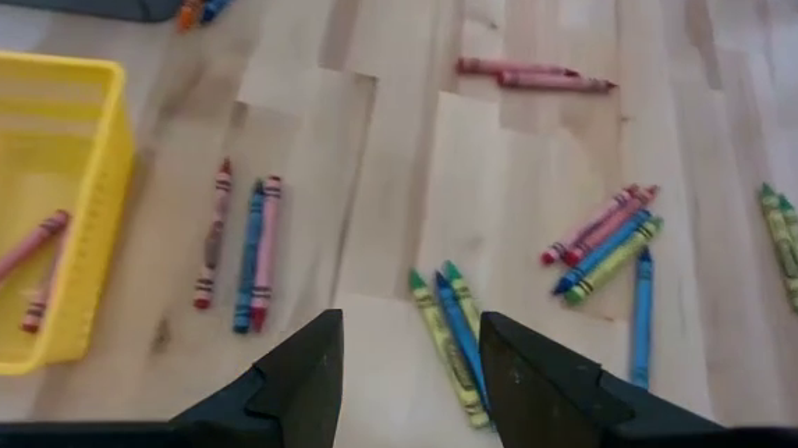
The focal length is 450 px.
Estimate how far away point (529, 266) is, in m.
0.272
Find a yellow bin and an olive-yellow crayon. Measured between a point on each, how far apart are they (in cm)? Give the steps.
Yellow bin: at (27, 131), depth ≈ 25.5 cm
Olive-yellow crayon: at (447, 351), depth ≈ 24.2 cm
Gap in the image plane ≈ 26.7 cm
Depth gap = 25.5 - 24.2 = 1.3 cm
Distance = sqrt(gap in the image plane^2 + depth gap^2) = sqrt(26.7^2 + 1.3^2) = 26.7 cm
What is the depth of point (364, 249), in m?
0.264
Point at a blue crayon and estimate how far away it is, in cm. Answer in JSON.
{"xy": [599, 255], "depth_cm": 27.5}
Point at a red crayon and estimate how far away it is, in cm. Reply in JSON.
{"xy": [556, 252], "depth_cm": 27.1}
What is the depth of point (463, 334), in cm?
24.5
